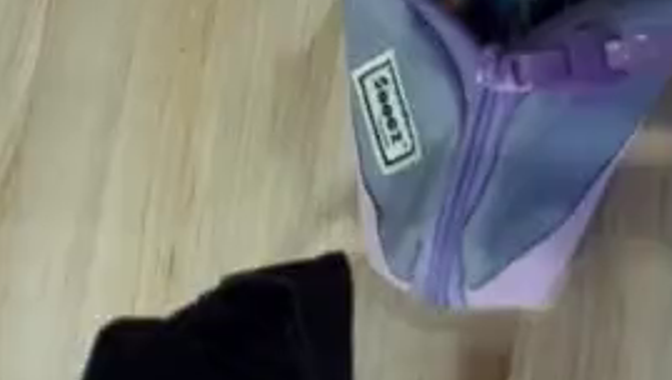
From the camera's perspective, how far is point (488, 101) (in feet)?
0.902

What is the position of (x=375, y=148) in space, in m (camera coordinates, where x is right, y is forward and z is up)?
(0.014, 0.310, 0.014)

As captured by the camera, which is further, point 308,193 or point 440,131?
point 308,193

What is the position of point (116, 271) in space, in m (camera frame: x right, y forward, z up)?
(-0.095, 0.392, -0.035)

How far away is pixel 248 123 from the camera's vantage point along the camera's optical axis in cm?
38.3

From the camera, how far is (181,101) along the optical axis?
15.40 inches

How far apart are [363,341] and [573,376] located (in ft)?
0.269

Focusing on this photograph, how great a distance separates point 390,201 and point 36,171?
182 mm

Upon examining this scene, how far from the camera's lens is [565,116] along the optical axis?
0.937ft

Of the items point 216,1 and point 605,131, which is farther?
point 216,1

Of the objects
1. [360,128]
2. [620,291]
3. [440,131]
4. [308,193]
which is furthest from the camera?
[308,193]

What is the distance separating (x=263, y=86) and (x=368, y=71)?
0.087m

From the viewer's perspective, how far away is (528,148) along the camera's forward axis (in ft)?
0.939

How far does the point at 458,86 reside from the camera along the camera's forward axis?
280 mm

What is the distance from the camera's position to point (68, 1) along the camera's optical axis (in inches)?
16.10

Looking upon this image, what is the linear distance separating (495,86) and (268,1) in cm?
14.5

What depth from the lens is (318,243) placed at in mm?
371

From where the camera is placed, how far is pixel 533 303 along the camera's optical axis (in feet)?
1.099

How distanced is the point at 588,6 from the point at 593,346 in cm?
12.9

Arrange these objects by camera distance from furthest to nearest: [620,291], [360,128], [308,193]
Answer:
[308,193] → [620,291] → [360,128]

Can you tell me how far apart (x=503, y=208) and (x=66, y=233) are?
20.3 centimetres

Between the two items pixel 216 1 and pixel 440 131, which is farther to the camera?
pixel 216 1

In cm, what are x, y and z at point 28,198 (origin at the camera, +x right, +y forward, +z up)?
(-13.6, 40.6, -0.4)
